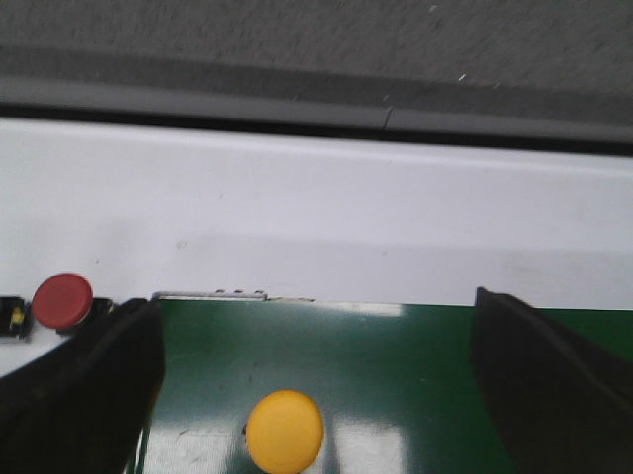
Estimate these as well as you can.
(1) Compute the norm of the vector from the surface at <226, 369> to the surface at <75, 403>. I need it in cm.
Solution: ~25.4 cm
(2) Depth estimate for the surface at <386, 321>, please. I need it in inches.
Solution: The depth is 13.3 in.
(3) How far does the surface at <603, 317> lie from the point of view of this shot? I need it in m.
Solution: It's 0.345 m away.
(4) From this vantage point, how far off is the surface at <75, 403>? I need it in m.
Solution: Depth: 0.074 m.
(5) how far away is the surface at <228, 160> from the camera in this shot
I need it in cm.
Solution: Roughly 46.4 cm.
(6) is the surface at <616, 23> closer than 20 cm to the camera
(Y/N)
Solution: N
